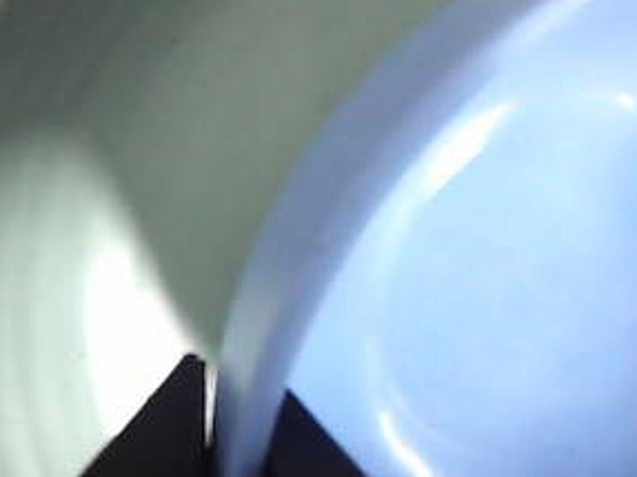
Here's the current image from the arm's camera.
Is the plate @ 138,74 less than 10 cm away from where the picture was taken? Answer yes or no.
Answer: no
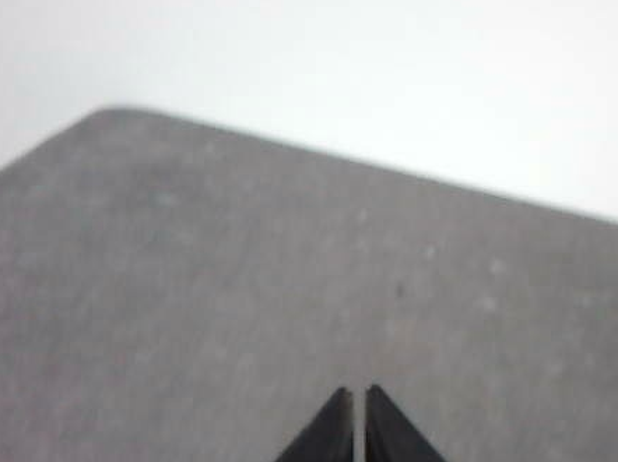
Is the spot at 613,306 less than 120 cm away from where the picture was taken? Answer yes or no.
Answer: yes
